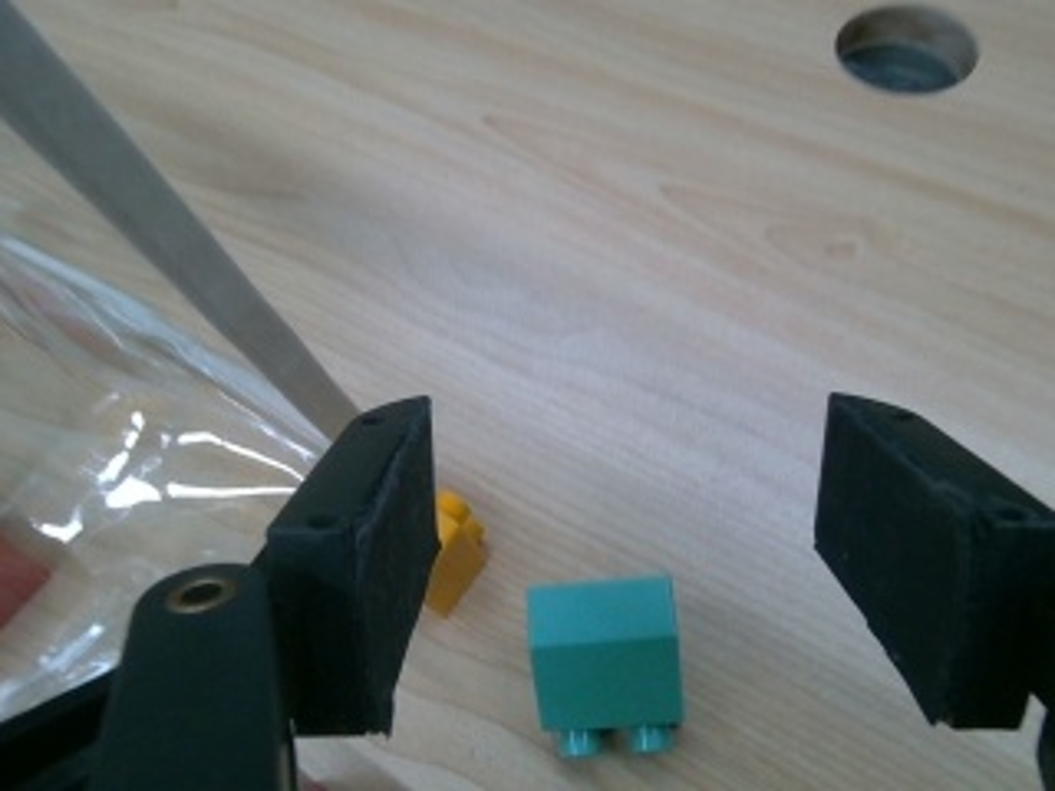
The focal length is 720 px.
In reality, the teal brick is 0.031 m wide.
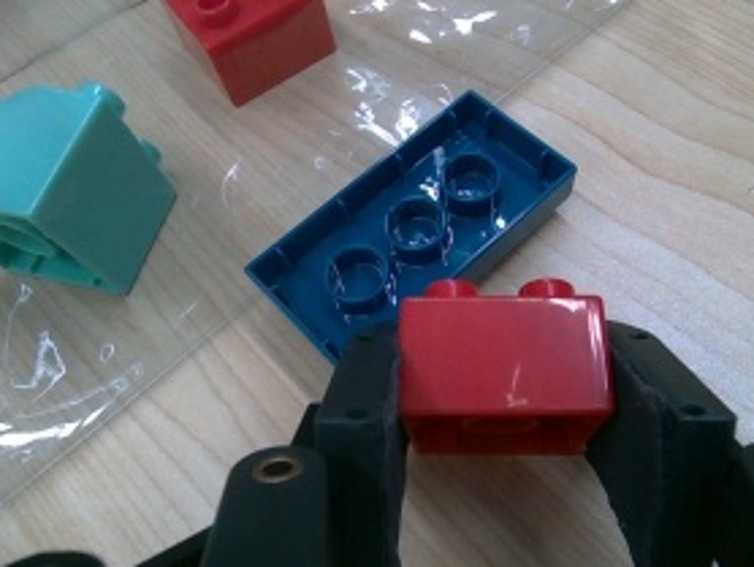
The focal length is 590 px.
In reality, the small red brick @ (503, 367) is 0.027 m wide.
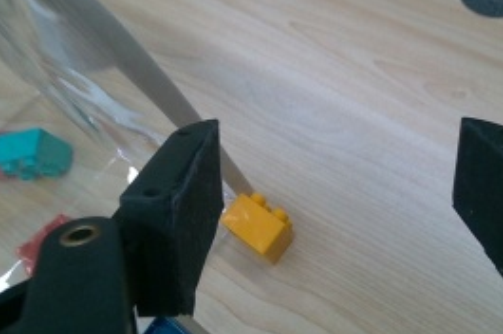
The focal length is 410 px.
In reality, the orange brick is 0.023 m wide.
